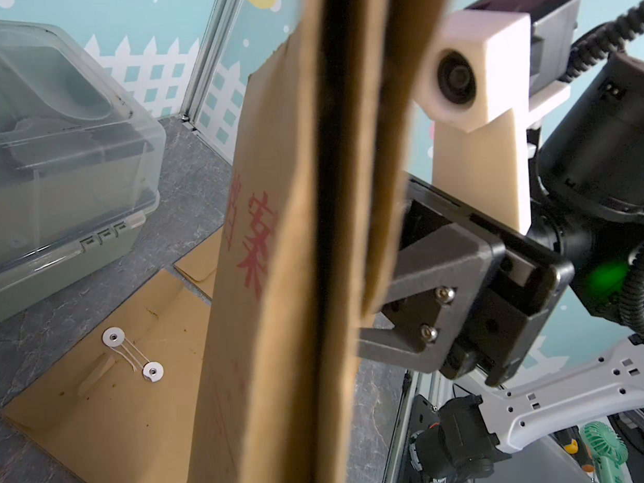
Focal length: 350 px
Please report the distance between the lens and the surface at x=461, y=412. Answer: 506 millimeters.
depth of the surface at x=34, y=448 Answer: 314 millimeters.
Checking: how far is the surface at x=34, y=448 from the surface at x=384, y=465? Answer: 445 millimeters.
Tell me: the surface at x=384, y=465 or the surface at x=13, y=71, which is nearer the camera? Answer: The surface at x=13, y=71.
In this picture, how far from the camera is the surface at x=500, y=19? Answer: 123 millimeters.
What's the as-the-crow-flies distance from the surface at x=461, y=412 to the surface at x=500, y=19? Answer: 502 millimeters.
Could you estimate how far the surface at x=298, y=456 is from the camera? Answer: 70 millimeters.
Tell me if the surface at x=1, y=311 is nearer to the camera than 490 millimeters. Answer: Yes.
